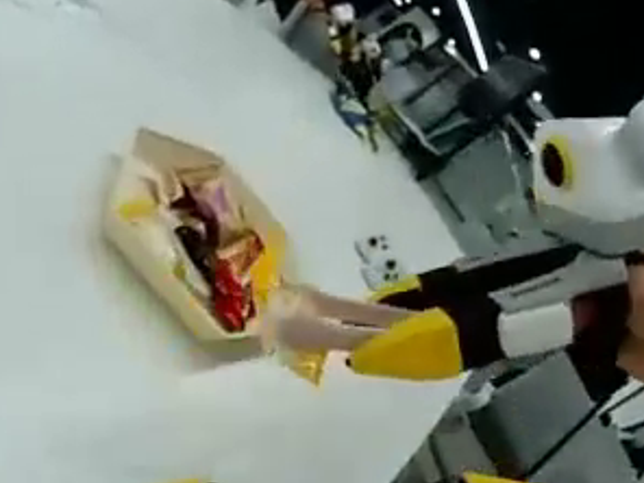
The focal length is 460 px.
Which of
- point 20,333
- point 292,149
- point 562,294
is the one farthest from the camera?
point 292,149

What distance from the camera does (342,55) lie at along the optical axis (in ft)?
4.990

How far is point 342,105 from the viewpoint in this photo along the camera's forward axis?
4.922 ft

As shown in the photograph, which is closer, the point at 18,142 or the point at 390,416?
the point at 18,142

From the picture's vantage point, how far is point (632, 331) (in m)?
0.193

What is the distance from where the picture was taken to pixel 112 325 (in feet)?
0.850

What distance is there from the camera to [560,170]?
20.3 cm

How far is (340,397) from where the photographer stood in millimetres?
421

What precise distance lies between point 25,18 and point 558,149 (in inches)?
18.66

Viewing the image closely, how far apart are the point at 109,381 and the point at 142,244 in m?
0.092

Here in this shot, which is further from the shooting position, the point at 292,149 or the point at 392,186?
the point at 392,186

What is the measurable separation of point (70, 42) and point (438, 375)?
46.5 centimetres

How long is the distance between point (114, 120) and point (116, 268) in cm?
17.4

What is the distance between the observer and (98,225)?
0.988ft

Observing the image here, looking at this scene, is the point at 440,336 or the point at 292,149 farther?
the point at 292,149

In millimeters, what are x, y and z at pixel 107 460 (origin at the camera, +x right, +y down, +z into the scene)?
(-110, 110, 199)

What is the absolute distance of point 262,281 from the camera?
0.407 meters

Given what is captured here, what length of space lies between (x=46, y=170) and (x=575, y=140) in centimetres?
32.8

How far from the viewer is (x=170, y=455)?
0.233 meters

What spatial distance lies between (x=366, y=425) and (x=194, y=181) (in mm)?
280

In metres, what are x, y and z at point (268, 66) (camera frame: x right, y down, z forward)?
(-0.129, -0.423, 1.056)

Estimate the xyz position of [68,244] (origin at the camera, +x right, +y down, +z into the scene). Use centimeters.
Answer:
(-16.3, 0.0, 26.6)

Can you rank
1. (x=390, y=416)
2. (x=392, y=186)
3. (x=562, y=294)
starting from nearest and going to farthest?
(x=562, y=294) < (x=390, y=416) < (x=392, y=186)
